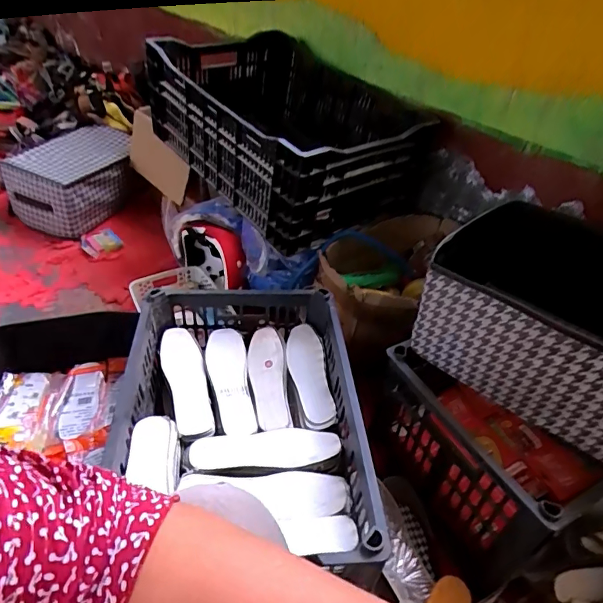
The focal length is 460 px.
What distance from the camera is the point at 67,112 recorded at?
197.8 centimetres

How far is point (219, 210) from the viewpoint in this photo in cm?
115.2

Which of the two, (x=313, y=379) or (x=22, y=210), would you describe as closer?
(x=313, y=379)

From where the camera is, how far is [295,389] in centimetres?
82.3

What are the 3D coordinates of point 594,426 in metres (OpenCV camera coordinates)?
(0.380, 0.162, 0.595)

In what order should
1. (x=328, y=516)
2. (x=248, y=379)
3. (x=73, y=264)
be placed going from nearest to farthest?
(x=328, y=516)
(x=248, y=379)
(x=73, y=264)

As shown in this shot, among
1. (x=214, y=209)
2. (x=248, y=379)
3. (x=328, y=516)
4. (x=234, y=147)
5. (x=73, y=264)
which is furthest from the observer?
(x=73, y=264)

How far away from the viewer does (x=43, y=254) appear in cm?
143.2

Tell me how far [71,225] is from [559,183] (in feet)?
4.559

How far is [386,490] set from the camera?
83.4 centimetres

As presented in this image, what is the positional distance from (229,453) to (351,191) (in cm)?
56.2

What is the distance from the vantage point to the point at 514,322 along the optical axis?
1.988 feet

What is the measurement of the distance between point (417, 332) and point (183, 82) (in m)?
0.818

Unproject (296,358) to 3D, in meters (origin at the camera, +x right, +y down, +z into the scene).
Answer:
(-0.009, 0.107, 0.857)

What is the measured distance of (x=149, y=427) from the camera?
0.688 m

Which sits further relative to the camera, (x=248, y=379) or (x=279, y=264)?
(x=279, y=264)

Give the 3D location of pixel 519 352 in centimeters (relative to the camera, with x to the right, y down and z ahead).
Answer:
(29.3, 6.8, 61.9)

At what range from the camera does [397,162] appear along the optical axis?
98.0 cm

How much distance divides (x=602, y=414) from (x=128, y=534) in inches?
22.49

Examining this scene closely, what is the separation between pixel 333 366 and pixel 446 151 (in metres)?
0.566

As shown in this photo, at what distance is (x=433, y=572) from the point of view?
0.731 meters

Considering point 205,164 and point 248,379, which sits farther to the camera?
point 205,164

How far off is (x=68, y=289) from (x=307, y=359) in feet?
2.654
